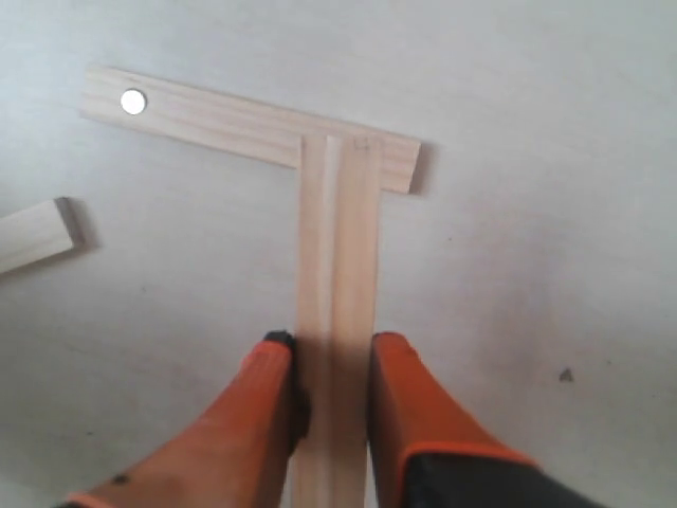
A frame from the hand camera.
Prompt: Tell me how far it is between the surface at (332, 207) and the surface at (151, 267).
Response: It comes to 105 mm.

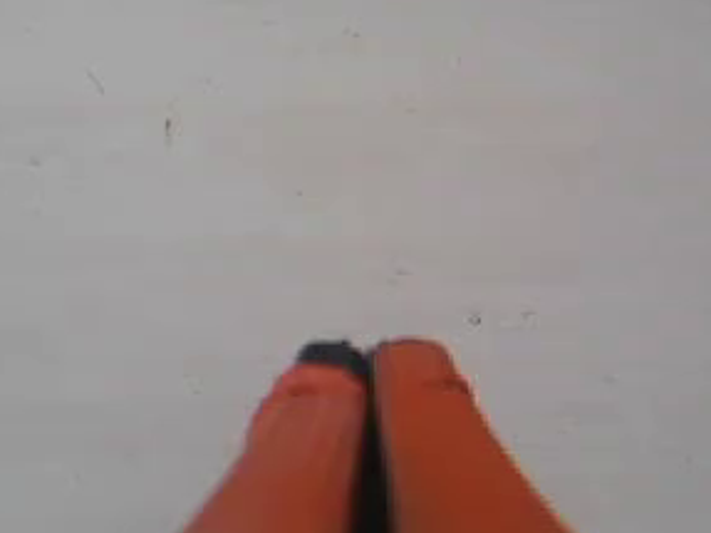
Prompt: Tell me how far it is between the surface at (75, 259) and the surface at (196, 125).
Response: It comes to 102 mm.

